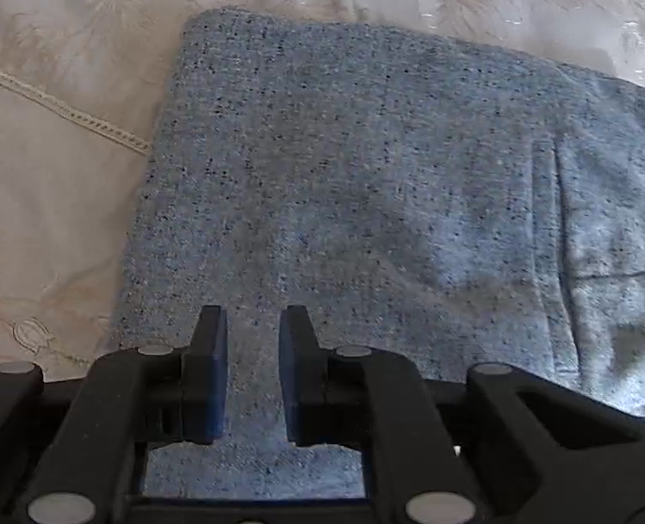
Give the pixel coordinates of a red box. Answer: Not found.
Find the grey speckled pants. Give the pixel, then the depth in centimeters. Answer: (419, 212), 25.9 centimeters
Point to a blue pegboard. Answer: Not in this picture.
